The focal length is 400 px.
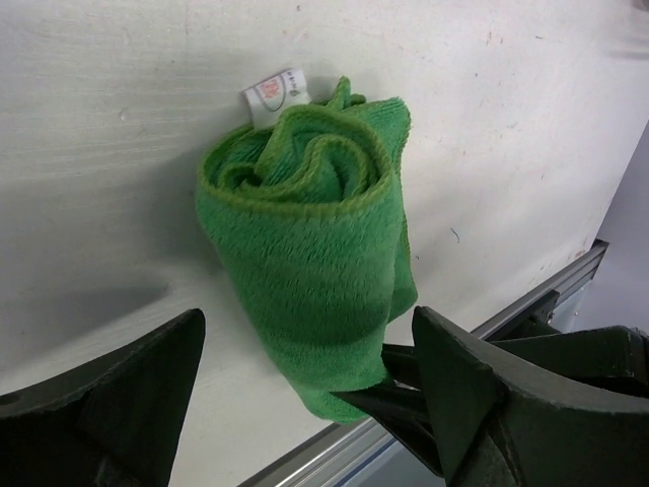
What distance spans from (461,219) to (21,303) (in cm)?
26.5

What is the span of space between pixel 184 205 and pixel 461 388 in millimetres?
113

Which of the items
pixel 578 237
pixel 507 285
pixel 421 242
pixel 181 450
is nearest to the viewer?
pixel 181 450

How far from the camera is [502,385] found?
0.254ft

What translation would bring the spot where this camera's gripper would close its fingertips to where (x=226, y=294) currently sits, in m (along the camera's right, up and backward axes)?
(-0.039, 0.003, -0.031)

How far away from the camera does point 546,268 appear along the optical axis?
507 mm

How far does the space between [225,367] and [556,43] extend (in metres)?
0.309

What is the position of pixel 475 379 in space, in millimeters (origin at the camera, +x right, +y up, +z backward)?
(32, -30, -88)

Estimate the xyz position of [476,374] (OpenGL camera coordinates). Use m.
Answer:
(0.032, -0.029, -0.088)

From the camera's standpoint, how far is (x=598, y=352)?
0.500ft

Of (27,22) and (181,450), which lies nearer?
(27,22)

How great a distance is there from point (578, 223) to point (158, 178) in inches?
21.25

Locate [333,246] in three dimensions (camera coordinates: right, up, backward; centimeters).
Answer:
(0.1, 0.0, -11.6)

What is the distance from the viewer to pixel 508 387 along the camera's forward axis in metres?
0.075

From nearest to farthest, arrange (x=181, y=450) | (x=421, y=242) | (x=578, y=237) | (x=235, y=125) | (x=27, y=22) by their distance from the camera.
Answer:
(x=27, y=22) → (x=235, y=125) → (x=181, y=450) → (x=421, y=242) → (x=578, y=237)

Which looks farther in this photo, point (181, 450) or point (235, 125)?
point (181, 450)

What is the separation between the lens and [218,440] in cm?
21.8

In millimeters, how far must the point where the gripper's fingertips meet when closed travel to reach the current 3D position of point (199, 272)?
52

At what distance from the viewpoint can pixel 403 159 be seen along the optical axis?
0.222m

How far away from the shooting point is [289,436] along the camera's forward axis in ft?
0.872

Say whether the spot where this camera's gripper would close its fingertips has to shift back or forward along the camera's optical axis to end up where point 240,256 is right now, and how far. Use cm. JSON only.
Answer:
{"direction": "back", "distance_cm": 2.9}

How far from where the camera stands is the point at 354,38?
0.547 ft

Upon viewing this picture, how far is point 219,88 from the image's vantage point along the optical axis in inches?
5.47

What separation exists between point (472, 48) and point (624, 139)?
40.2 centimetres

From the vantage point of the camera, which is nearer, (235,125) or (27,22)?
(27,22)

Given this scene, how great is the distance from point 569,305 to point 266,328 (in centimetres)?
68.6

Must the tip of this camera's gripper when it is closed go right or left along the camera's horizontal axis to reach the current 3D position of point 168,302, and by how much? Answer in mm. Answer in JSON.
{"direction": "left", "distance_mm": 58}
